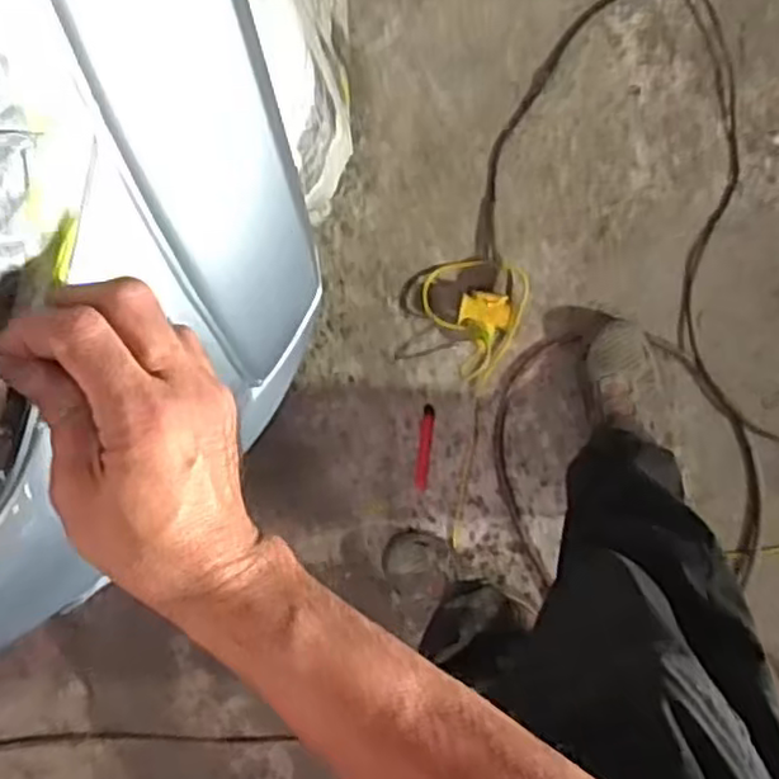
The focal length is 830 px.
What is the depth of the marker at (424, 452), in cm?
130.7
